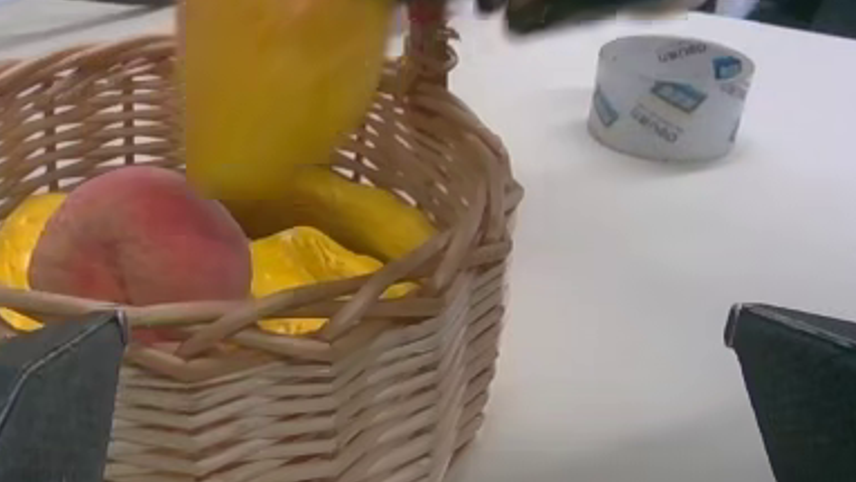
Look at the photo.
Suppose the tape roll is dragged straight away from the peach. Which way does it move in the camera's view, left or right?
right
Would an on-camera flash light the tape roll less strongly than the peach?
yes
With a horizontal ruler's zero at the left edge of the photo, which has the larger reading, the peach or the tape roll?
the tape roll
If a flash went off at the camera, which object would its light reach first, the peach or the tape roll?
the peach
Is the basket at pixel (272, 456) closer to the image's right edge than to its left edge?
no
